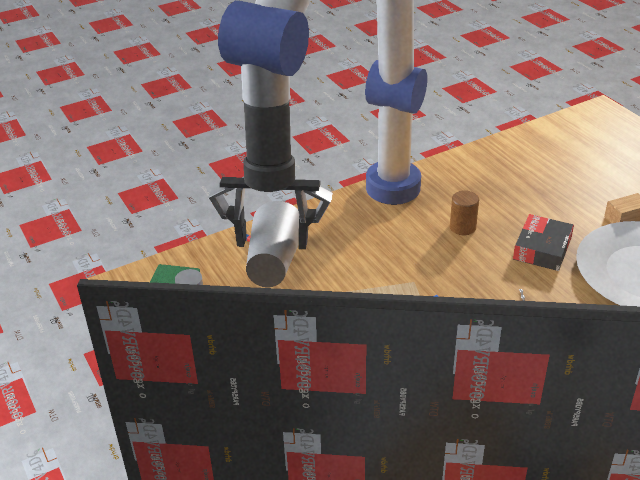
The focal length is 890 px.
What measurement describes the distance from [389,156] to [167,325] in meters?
0.776

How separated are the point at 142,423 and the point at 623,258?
83.2cm

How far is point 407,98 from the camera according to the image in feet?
4.392

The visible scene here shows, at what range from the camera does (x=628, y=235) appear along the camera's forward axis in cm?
137.3

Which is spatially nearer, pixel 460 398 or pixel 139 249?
pixel 460 398

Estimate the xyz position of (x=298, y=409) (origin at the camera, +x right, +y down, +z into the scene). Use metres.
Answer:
(-0.018, 0.145, 0.765)

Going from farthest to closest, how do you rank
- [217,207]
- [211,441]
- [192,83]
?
[192,83]
[217,207]
[211,441]

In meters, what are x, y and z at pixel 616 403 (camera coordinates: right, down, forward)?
(0.239, 0.132, 0.721)

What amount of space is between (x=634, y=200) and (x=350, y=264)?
18.24 inches

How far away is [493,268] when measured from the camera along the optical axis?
1.338 metres

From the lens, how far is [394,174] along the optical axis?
144.8 centimetres

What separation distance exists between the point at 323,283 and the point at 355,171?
56.48 inches

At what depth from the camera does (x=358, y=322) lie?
0.693m

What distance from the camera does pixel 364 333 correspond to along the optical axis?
2.295 ft

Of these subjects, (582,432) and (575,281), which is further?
(575,281)

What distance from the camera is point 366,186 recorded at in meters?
1.488

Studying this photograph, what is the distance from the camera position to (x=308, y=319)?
2.283ft
